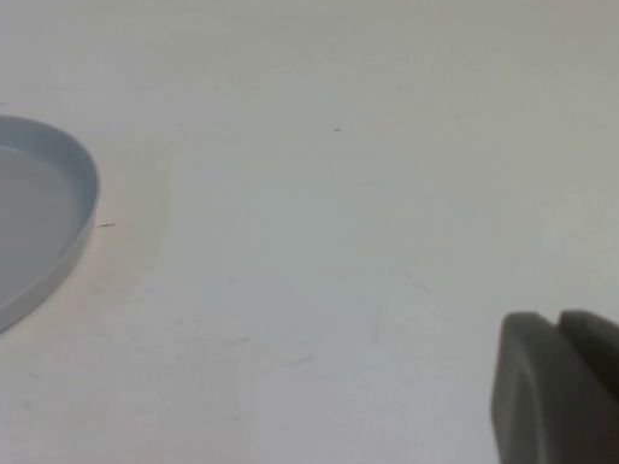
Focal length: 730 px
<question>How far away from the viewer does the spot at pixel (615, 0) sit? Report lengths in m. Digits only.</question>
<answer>0.580</answer>
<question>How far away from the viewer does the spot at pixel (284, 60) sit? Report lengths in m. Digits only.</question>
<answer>0.518</answer>
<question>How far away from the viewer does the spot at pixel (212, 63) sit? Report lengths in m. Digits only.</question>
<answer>0.518</answer>
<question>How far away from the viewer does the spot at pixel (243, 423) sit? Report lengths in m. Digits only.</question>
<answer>0.274</answer>
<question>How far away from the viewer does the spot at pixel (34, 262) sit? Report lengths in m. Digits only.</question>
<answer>0.345</answer>
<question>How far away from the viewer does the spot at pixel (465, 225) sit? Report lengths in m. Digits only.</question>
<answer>0.364</answer>
